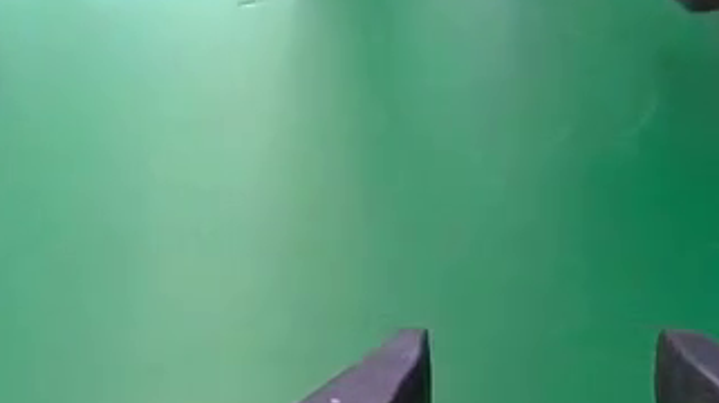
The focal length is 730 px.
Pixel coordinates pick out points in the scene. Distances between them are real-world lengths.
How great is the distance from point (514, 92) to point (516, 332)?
0.142m

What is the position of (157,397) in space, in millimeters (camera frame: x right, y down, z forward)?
(-70, 70, 269)

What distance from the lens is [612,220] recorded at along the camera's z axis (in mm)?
324

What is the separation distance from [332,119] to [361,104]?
1.8cm

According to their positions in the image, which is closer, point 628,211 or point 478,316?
point 478,316

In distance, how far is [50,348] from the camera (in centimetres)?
28.1

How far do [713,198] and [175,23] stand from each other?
28.7 cm

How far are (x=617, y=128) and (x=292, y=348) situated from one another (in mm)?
201

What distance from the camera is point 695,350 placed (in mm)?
87

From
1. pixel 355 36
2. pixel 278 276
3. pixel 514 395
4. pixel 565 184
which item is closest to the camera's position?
pixel 514 395

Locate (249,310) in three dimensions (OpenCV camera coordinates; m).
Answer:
(-0.041, 0.043, 0.292)

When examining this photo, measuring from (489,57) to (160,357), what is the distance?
8.97 inches

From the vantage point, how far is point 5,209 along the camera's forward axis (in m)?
0.320

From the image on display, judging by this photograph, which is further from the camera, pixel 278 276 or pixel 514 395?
pixel 278 276

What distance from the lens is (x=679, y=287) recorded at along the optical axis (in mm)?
302

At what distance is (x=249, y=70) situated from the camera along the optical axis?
37.8cm

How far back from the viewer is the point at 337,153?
34.5 cm

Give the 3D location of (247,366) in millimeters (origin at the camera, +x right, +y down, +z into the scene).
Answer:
(-40, 61, 277)

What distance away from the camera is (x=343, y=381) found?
3.33 inches

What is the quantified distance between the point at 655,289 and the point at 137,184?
22.8 centimetres

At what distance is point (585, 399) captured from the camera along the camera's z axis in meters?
0.269

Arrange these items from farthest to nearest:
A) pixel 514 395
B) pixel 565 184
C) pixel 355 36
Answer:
pixel 355 36 > pixel 565 184 > pixel 514 395

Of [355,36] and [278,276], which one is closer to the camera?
[278,276]
